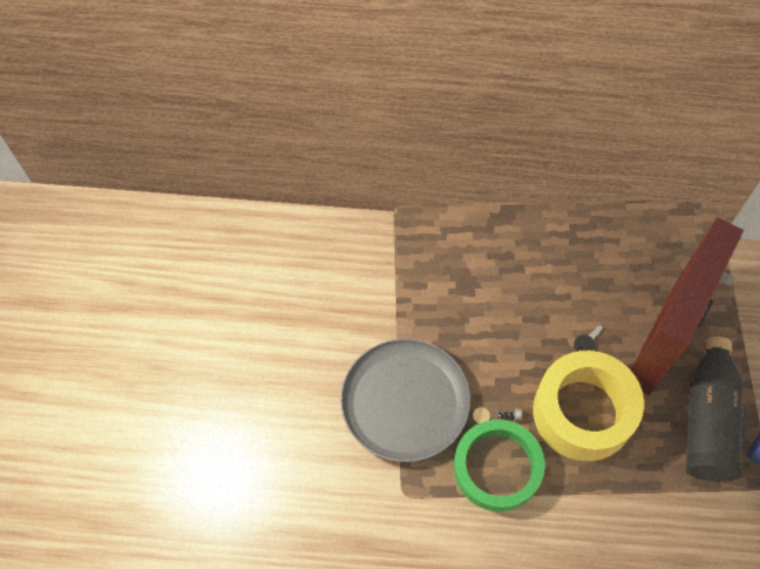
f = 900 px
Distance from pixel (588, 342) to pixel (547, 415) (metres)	0.131
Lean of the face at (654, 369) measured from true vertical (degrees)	0
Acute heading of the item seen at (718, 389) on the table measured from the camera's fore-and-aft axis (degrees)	12
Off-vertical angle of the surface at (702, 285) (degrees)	90
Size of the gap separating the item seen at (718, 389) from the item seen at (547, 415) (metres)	0.056
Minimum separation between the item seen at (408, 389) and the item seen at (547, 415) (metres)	0.075
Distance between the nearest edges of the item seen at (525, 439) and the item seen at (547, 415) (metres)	0.014
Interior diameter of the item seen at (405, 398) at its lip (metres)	0.145
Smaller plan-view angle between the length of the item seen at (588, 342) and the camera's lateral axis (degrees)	66
